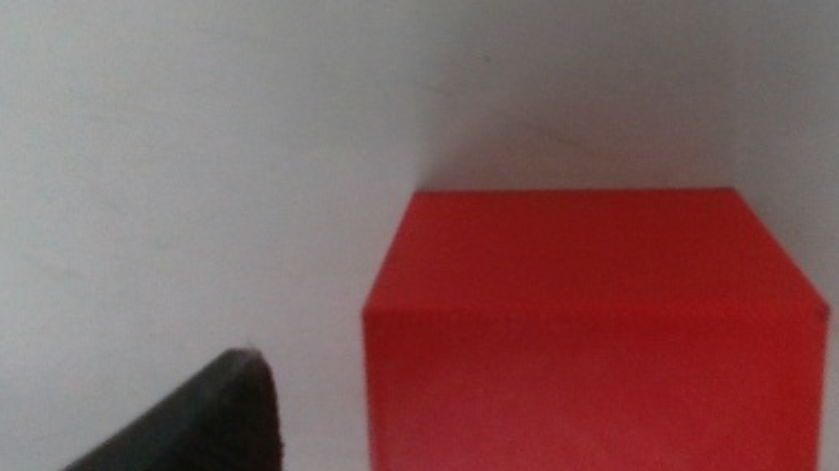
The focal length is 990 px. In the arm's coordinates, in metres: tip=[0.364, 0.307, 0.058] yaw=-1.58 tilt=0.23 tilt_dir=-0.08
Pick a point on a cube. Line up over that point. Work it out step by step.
Cube: pixel (589, 366)
Spot straight below the gripper: (568, 436)
Offset right in the image ≈ 0.001 m
Offset up in the image ≈ 0.013 m
Image right, in the arm's axes = (cos(yaw), sin(yaw)) = (cos(-1.58), sin(-1.58)) = (-0.009, -1.000)
Image up, in the arm's axes = (-sin(yaw), cos(yaw)) = (1.000, -0.009)
Move = offset right × image right + offset up × image up = 0.001 × (-0.009, -1.000) + 0.013 × (1.000, -0.009) = (0.013, -0.001) m
Goal = tip + move = (0.364, 0.307) + (0.013, -0.001) = (0.377, 0.306) m
Length of the move = √(0.013² + (-0.001)²) = 0.013 m
Lined up before moving (within 0.02 m)? 0.013 < 0.02, so yes
